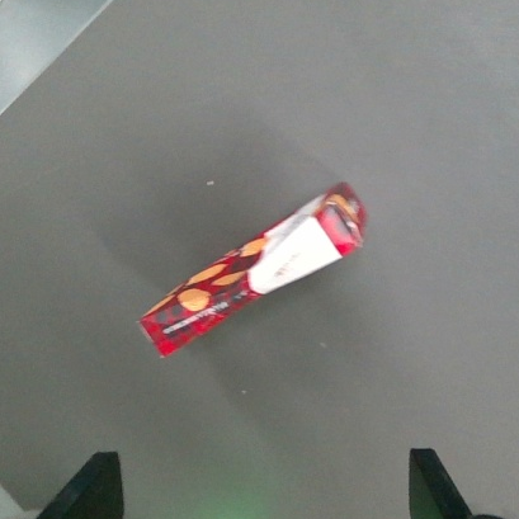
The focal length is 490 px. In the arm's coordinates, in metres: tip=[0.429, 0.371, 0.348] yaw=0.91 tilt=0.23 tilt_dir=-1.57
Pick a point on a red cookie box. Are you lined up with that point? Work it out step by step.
Red cookie box: pixel (256, 269)
Where the gripper would land: (348, 244)
Error right in the picture ≈ -0.066 m
Error up in the picture ≈ 0.000 m
Picture right, in the arm's axes = (cos(yaw), sin(yaw)) = (cos(0.91), sin(0.91)) = (0.614, 0.790)
Picture up, in the arm's axes = (-sin(yaw), cos(yaw)) = (-0.790, 0.614)
Move = error right × picture right + error up × picture up = -0.066 × (0.614, 0.790) + 0.000 × (-0.790, 0.614) = (-0.041, -0.052) m
New position = tip + move = (0.429, 0.371) + (-0.041, -0.052) = (0.388, 0.319) m
Length of the move = √((-0.041)² + (-0.052)²) = 0.066 m
Lined up (within 0.02 m)? 0.066 ≥ 0.02, so no
